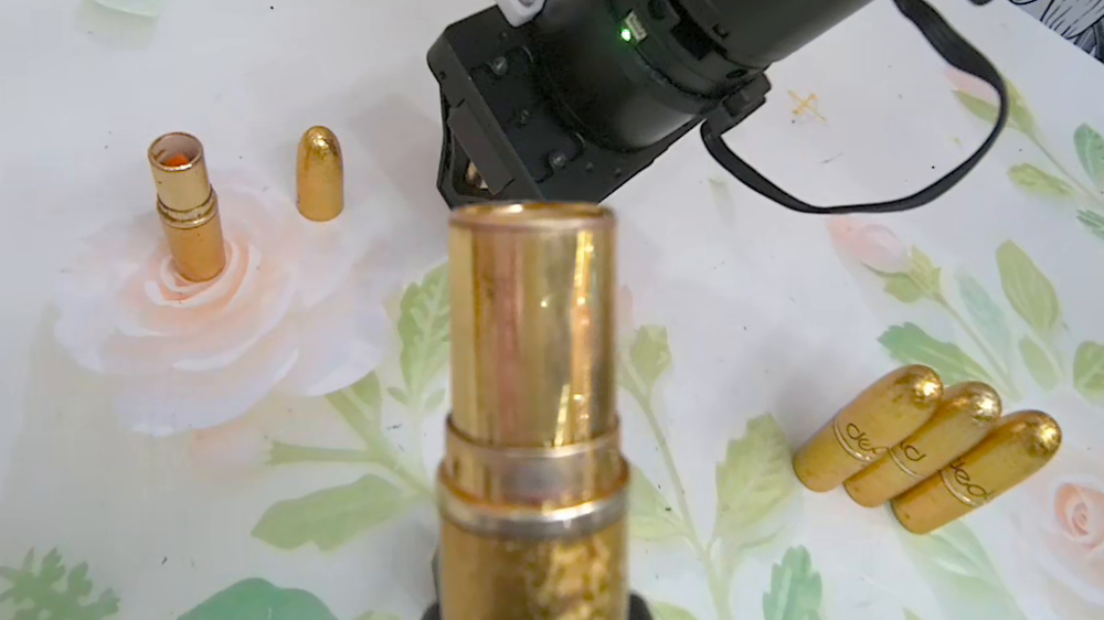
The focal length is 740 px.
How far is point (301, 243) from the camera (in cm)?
30.4
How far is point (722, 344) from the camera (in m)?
0.320
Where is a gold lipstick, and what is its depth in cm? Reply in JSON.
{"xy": [530, 473], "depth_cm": 6.4}
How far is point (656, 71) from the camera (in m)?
0.203
